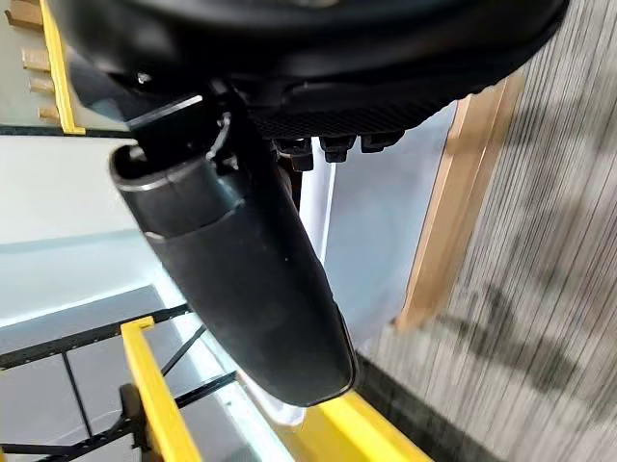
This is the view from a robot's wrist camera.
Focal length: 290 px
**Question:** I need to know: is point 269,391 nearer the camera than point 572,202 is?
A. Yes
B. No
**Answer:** A.

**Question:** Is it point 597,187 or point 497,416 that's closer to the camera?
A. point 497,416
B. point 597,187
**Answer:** B.

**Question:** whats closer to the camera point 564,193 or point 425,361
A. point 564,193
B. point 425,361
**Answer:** A.

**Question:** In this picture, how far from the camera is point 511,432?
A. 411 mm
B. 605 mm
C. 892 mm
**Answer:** B.

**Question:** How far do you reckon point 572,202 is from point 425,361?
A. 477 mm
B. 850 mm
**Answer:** A.

